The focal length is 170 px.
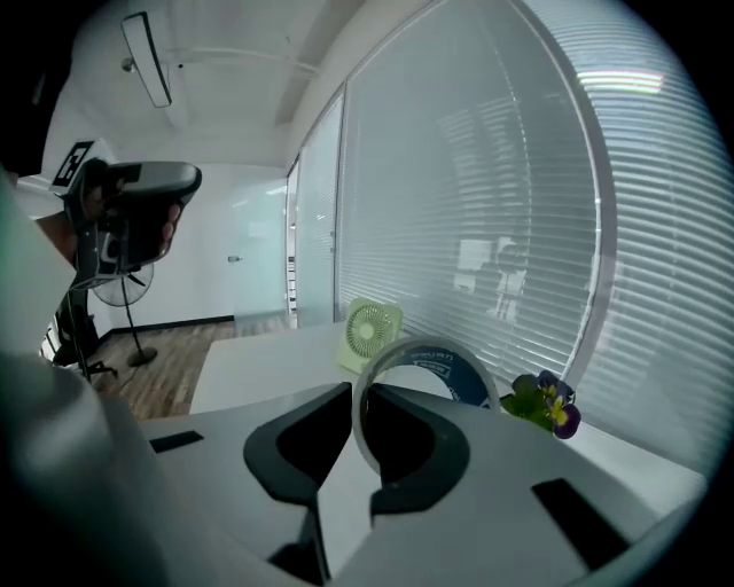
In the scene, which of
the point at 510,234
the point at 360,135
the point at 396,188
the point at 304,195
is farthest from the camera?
the point at 304,195

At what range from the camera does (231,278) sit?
207.0cm

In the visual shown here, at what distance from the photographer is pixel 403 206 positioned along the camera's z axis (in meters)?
0.56

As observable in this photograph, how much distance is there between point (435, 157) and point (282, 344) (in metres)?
0.70

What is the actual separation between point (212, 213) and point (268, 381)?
2703 millimetres

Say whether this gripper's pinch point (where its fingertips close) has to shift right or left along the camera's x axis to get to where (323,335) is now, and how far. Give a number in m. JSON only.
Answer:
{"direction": "left", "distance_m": 0.120}

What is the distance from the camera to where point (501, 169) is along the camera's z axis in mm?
291

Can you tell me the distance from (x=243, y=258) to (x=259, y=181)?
1.16m

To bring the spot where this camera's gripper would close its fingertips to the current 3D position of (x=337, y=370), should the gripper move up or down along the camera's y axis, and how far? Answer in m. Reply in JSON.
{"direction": "down", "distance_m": 0.114}

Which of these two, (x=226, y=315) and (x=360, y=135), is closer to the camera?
(x=360, y=135)

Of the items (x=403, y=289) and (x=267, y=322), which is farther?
(x=267, y=322)

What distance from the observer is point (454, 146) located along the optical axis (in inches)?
14.41

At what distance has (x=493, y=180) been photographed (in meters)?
0.32

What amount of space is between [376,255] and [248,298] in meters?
2.36

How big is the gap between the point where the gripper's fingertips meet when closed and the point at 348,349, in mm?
264

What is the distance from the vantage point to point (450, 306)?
1.512 ft

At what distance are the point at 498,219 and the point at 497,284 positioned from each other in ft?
0.51

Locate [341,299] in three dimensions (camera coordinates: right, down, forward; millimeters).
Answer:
(-144, 35, 1003)

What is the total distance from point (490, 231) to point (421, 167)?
0.31 meters

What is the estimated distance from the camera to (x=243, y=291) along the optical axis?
7.229 feet

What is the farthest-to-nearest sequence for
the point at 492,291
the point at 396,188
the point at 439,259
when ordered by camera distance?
the point at 396,188
the point at 439,259
the point at 492,291

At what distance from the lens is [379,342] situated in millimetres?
342

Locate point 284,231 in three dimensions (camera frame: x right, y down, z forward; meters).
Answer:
(-1.228, -0.957, 2.406)

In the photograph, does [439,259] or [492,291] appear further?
[439,259]

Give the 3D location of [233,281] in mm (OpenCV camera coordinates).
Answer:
(-1872, -176, 2097)

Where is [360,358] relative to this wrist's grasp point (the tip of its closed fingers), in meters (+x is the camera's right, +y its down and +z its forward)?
(-0.004, 0.082, 0.242)

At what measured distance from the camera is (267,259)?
2338 millimetres
